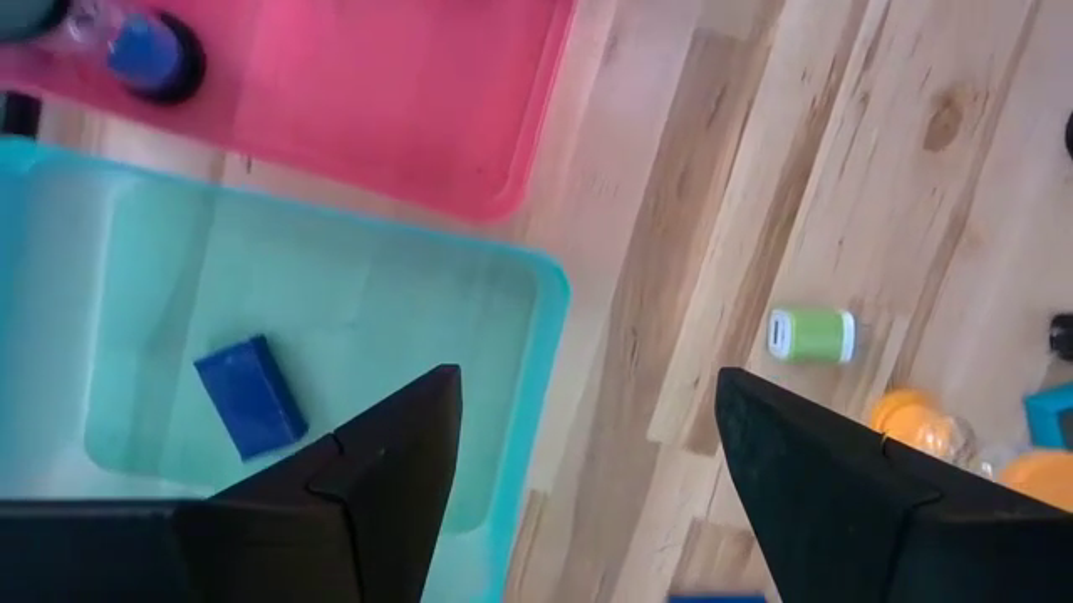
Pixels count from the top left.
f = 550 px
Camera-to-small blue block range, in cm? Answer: 28.9 cm
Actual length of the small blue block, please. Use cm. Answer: 6.1 cm
